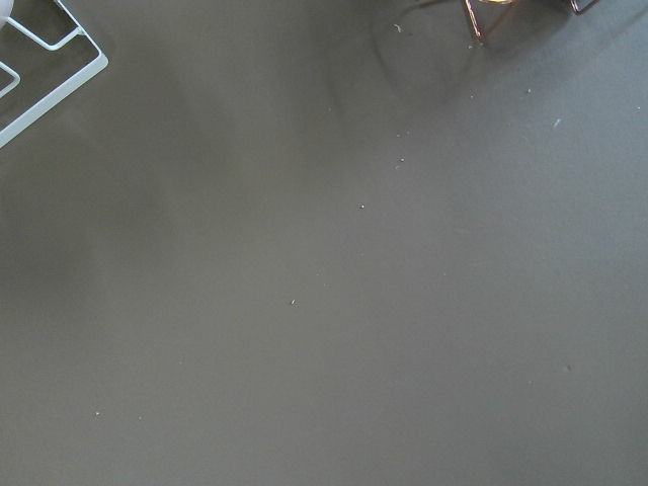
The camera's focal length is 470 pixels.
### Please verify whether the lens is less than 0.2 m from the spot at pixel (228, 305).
No

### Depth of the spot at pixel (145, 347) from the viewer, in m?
Roughly 0.347 m

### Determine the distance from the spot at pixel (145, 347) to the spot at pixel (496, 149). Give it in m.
Roughly 0.311 m

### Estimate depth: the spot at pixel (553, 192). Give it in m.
Roughly 0.378 m

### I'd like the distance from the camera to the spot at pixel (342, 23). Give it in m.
Roughly 0.370 m

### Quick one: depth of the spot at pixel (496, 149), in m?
Roughly 0.376 m

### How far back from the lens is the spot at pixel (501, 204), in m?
Roughly 0.374 m

